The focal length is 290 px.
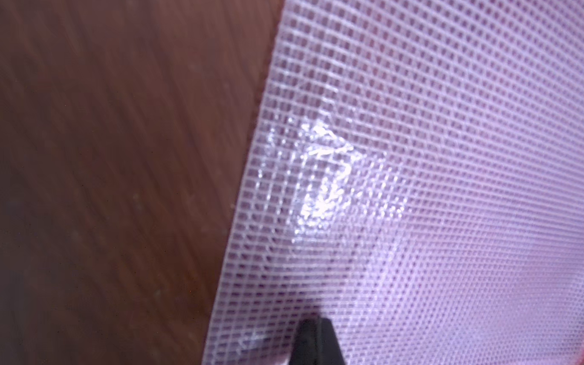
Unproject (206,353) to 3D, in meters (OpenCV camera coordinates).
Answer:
(-0.024, 0.046, 0.089)

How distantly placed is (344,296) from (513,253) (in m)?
0.080

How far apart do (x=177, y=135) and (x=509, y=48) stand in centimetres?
9.5

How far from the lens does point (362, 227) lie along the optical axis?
87 millimetres

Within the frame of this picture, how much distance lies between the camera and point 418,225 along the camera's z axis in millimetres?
94

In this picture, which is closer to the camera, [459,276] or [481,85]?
[481,85]

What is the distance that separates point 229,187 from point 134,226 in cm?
2.2

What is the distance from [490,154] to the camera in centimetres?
9.1

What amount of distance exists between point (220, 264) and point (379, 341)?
0.070 meters

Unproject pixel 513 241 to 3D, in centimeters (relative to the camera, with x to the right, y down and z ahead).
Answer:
(9.3, 2.3, 11.3)

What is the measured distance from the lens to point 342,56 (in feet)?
0.220

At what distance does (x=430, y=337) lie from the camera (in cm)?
12.0

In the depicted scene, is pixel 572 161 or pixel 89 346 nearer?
pixel 89 346

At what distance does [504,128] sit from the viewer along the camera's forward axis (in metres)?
0.088

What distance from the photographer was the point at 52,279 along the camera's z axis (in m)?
0.070

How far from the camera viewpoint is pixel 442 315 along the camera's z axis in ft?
0.381

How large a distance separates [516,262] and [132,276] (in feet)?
0.473

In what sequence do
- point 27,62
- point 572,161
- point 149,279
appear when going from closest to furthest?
point 27,62 → point 149,279 → point 572,161

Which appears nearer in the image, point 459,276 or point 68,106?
point 68,106

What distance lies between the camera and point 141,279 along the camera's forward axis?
0.075 meters

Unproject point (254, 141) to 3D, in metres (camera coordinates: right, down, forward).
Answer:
(-0.009, -0.009, 0.069)

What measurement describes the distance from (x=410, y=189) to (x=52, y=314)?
9.6 cm

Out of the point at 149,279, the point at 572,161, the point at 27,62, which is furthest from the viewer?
the point at 572,161
